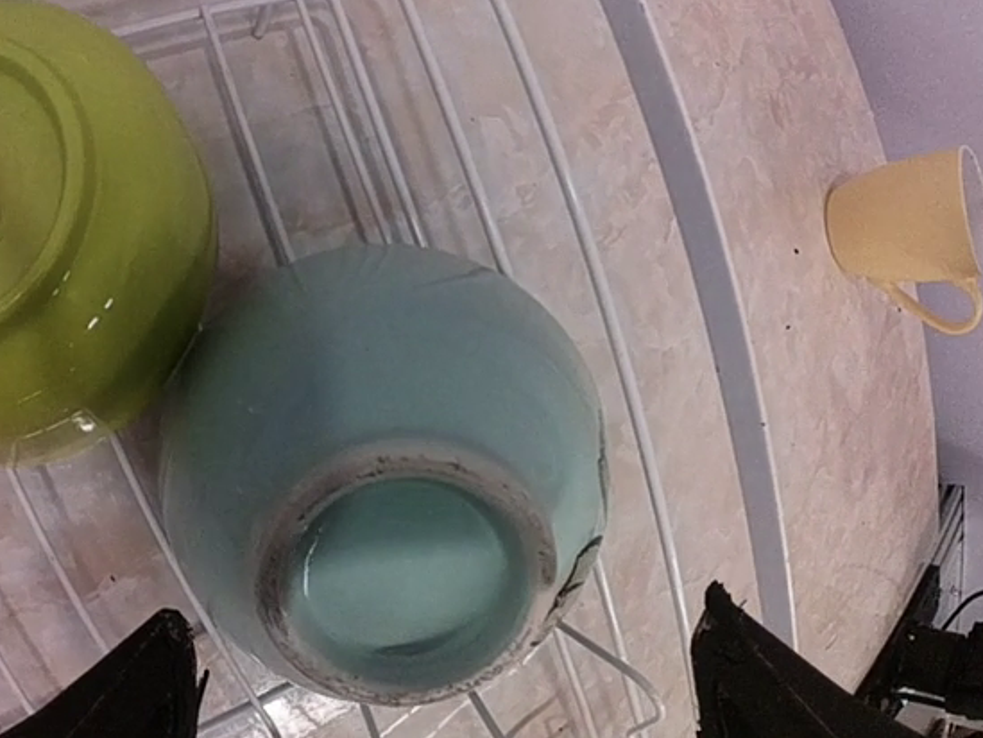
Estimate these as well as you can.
> Please say if the pale yellow mug is on the left or right of the tool.
Right for the pale yellow mug.
> How much should the end effector move right or left, up or down, and forward or back to get to the lime green bowl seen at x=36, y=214? In cm, please.
I'd say 7.1 cm left, 6.4 cm up and 3.2 cm forward.
> Suppose you drive the end effector forward by 50 cm. Would you still come up short of the pale yellow mug? Return a boolean.
False
